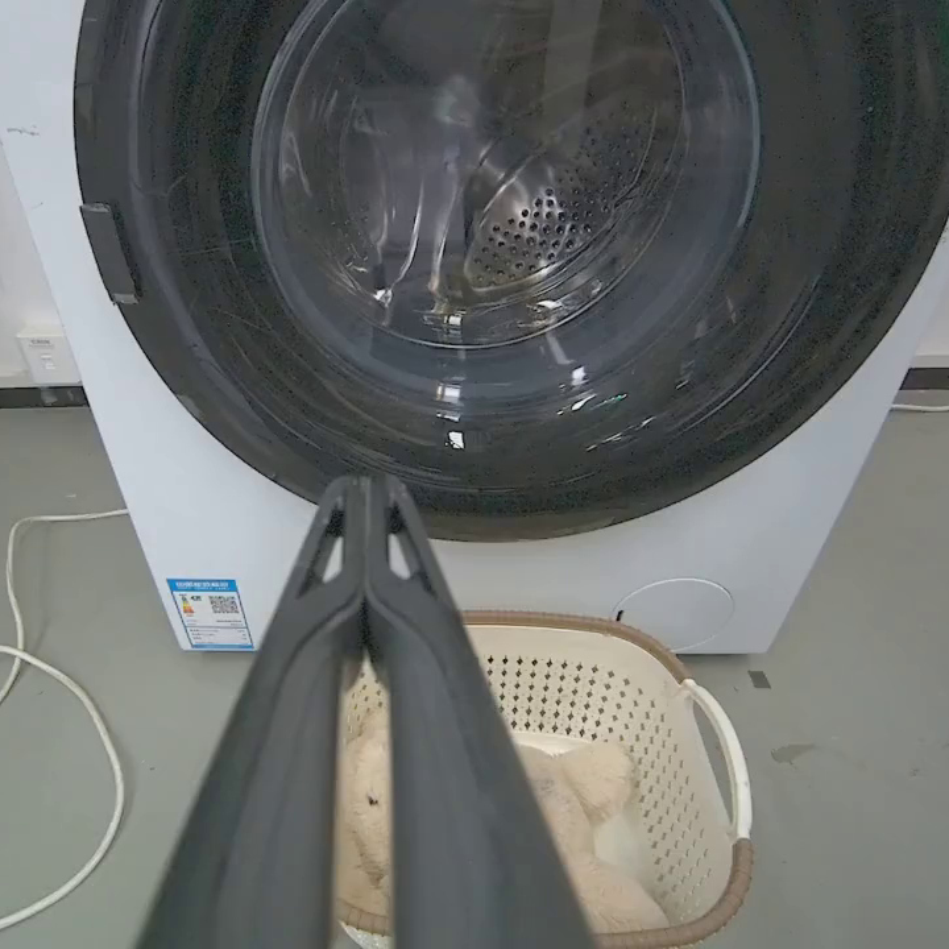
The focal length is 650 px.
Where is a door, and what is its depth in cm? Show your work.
Location: (178, 328)
Endpoints: (102, 270), (923, 270)
Span in the image = 923 - 102 = 821 px
True span ≈ 48.3 cm
Depth = focal length · true span / span in the image = 650 · 48.3 / 821 = 38.2 cm
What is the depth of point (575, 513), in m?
0.481
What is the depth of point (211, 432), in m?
0.471
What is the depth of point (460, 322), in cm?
48.7
